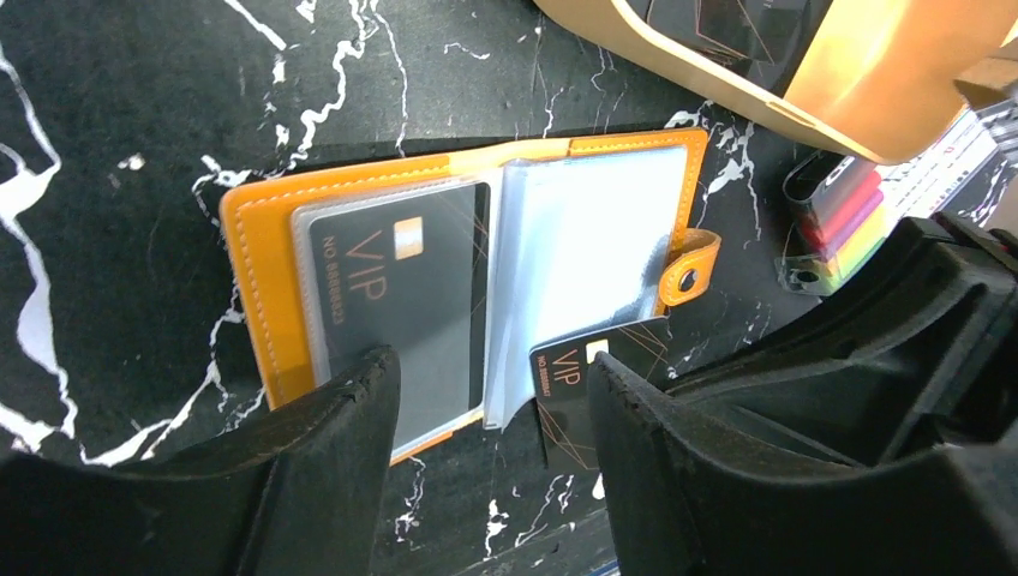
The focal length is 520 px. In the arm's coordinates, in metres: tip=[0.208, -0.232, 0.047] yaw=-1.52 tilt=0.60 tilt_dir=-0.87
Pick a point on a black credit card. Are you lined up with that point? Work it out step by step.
Black credit card: at (394, 251)
Where the gripper would land if it went straight down: (462, 321)
Offset right in the picture ≈ -0.020 m
Offset up in the picture ≈ 0.031 m
Picture right, in the arm's axes = (cos(yaw), sin(yaw)) = (cos(-1.52), sin(-1.52)) = (0.051, -0.999)
Picture up, in the arm's axes = (-sin(yaw), cos(yaw)) = (0.999, 0.051)
Move = offset right * picture right + offset up * picture up = -0.020 * (0.051, -0.999) + 0.031 * (0.999, 0.051) = (0.030, 0.022) m
Target = tip + move = (0.208, -0.232) + (0.030, 0.022) = (0.238, -0.210) m
Length of the move = sqrt(0.030^2 + 0.022^2) = 0.037 m
Lined up (within 0.02 m)? 0.037 >= 0.02, so no
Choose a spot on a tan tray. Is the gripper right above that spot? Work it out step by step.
Tan tray: at (870, 102)
Where the gripper would land if it went straight down: (462, 321)
Offset right in the picture ≈ 0.173 m
Offset up in the picture ≈ 0.055 m
Picture right, in the arm's axes = (cos(yaw), sin(yaw)) = (cos(-1.52), sin(-1.52)) = (0.051, -0.999)
Picture up, in the arm's axes = (-sin(yaw), cos(yaw)) = (0.999, 0.051)
Move = offset right * picture right + offset up * picture up = 0.173 * (0.051, -0.999) + 0.055 * (0.999, 0.051) = (0.064, -0.170) m
Target = tip + move = (0.208, -0.232) + (0.064, -0.170) = (0.272, -0.402) m
Length of the move = sqrt(0.064^2 + (-0.170)^2) = 0.182 m
Lined up (within 0.02 m)? 0.182 >= 0.02, so no
